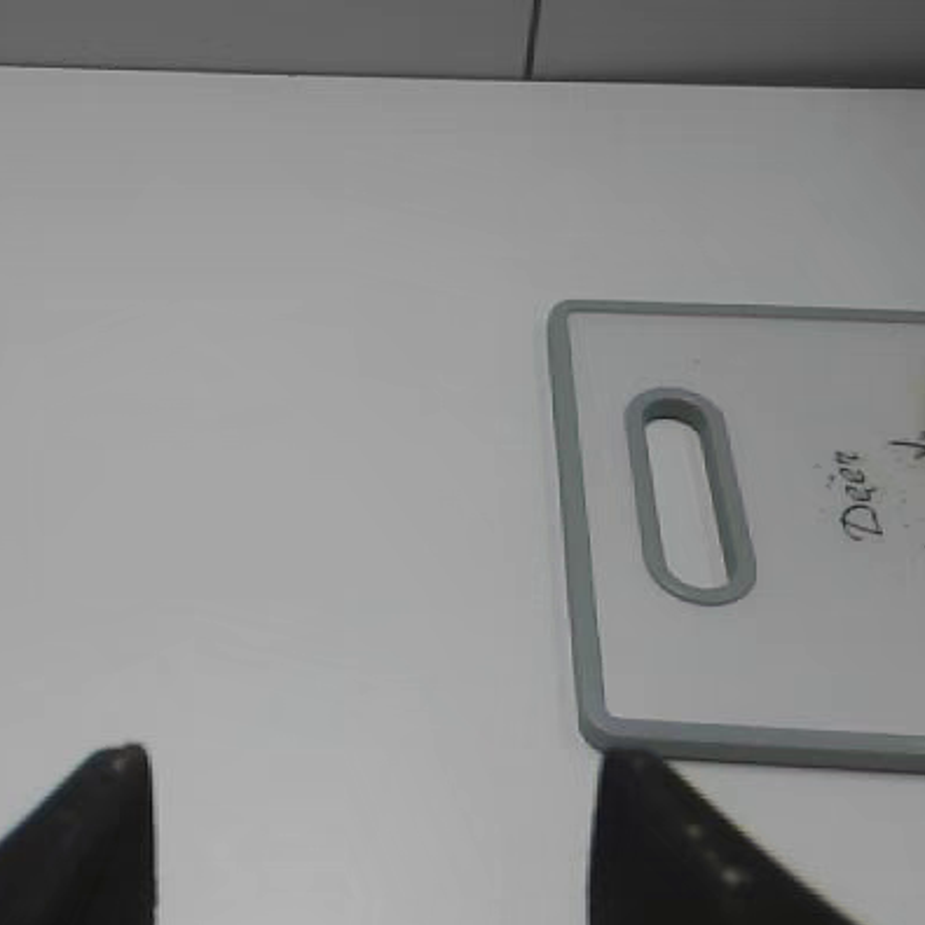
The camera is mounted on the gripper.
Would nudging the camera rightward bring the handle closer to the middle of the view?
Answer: Yes
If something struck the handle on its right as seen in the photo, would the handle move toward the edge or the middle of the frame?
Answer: The middle
